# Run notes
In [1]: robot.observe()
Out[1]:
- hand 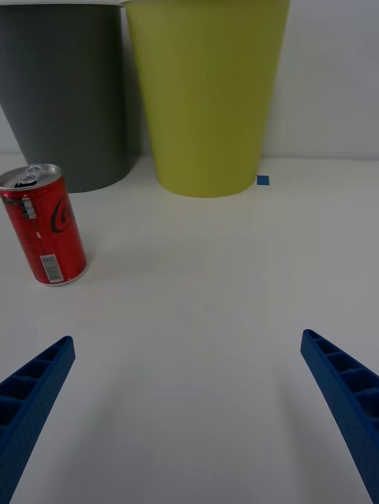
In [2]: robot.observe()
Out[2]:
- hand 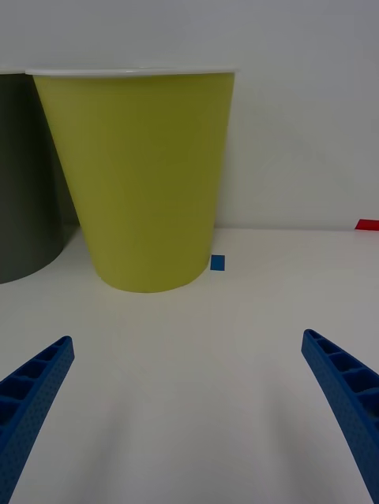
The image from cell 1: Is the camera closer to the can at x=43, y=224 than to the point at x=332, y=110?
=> Yes.
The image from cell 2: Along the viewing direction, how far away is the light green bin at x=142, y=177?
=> 276 millimeters.
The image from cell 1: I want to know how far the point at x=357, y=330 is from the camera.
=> 245 millimeters.
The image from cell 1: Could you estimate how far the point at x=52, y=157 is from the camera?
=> 435 millimeters.
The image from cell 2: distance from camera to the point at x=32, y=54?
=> 401 millimeters.
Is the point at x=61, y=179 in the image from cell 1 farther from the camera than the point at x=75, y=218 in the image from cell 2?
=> No.
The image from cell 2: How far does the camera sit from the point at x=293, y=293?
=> 363 millimeters.
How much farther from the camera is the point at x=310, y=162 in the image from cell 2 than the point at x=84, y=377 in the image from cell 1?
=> 224 millimeters.
